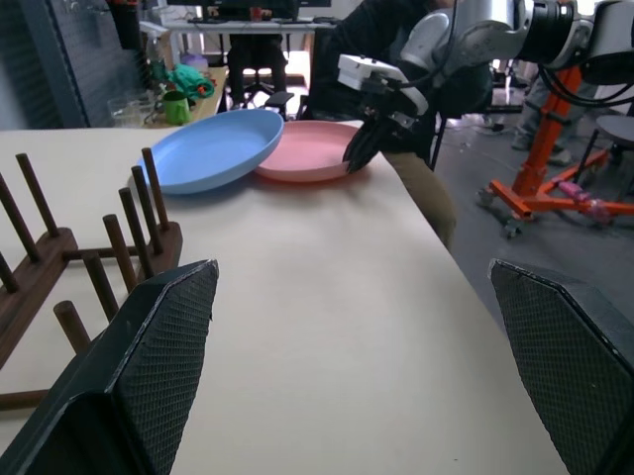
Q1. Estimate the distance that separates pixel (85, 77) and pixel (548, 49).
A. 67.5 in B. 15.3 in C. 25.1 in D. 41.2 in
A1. D

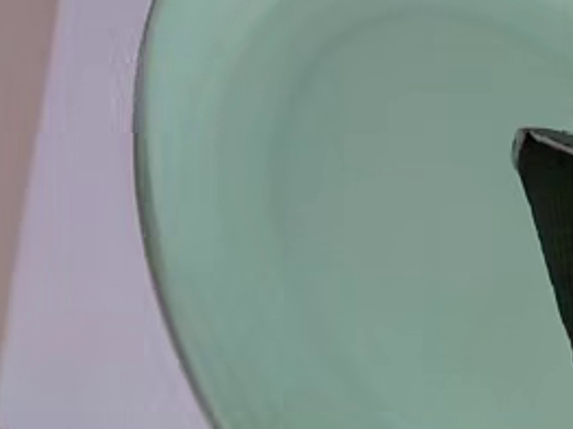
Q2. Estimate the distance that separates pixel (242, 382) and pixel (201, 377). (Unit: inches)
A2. 0.4 in

